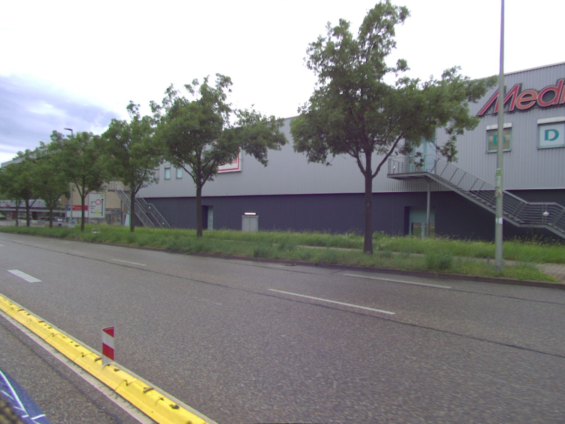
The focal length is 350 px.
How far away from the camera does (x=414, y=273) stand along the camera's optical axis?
10341 mm

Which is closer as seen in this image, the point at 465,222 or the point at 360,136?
the point at 360,136

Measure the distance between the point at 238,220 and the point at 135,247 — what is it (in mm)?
17560

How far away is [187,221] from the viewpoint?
43254 millimetres

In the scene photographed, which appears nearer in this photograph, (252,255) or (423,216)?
(252,255)

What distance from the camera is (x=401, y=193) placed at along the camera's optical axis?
25581 millimetres

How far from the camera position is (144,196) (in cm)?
4935

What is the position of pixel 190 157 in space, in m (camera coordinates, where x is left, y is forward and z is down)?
(5.38, 20.82, -3.11)

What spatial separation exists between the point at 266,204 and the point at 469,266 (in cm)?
2540

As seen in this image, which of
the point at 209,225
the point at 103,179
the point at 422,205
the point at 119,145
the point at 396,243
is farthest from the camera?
the point at 209,225

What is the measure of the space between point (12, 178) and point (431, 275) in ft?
159

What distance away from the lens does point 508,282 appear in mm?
9043

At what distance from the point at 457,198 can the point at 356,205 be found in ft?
24.6

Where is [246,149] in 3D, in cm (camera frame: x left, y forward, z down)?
(176, 1710, -293)

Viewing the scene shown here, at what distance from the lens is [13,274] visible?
9.80m

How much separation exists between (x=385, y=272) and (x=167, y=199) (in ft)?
129

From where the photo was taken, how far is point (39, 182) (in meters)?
35.8

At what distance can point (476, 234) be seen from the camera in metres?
22.4

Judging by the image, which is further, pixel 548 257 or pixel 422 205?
pixel 422 205

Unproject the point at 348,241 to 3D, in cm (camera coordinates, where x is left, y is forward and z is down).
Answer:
(-355, 1881, 152)

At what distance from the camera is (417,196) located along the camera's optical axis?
24.9 metres

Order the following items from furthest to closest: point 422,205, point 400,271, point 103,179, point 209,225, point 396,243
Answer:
point 209,225 > point 103,179 > point 422,205 > point 396,243 > point 400,271

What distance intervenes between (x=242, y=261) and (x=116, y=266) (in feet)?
14.9
